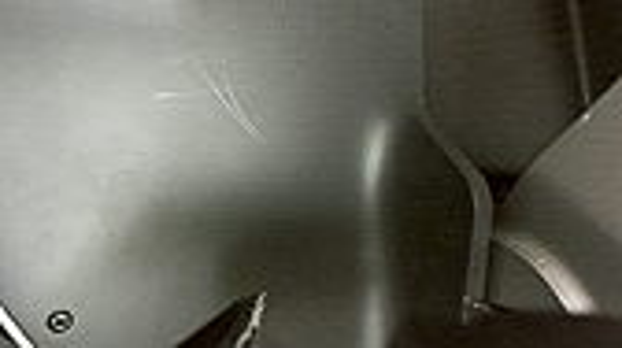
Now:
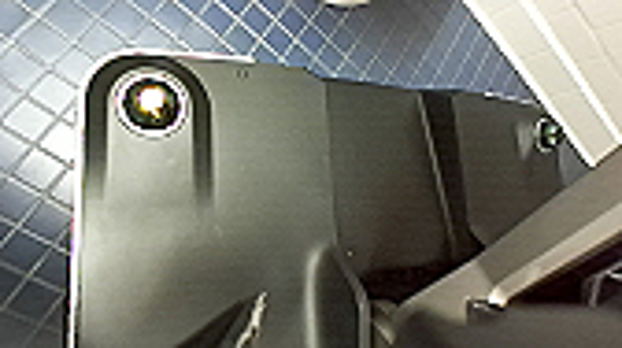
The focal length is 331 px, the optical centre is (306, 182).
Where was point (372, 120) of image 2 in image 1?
out of view
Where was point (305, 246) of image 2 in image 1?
[368, 91]
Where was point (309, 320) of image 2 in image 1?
[366, 216]
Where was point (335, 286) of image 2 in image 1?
[419, 159]
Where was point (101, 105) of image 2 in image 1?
out of view
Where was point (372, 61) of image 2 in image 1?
out of view
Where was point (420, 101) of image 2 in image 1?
out of view
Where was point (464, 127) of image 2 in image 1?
out of view
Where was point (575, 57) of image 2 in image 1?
out of view
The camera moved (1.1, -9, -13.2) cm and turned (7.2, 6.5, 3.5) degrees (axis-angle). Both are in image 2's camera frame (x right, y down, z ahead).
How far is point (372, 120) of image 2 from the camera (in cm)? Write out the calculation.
In image 1: out of view, so can't triangulate
Depth ≈ 43.3 cm
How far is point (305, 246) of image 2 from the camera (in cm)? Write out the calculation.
In image 1: (368, 91)
Lens distortion: small
Without the rotation = (368, 91) rotated by (-7.2, -6.5, -3.5) degrees = (324, 133)
Disparity in y = 133 − 246 = -113 px
Pixels from centre = 133 − 182 = -49 px
Depth = (focal length × move down − pixels from centre × move ahead) ÷ disparity = (331 × (-9) − (-49) × (-13.2)) ÷ (-113) = (-2979 − 646.8) ÷ (-113) = -3625.8 ÷ (-113) = 32.1 cm
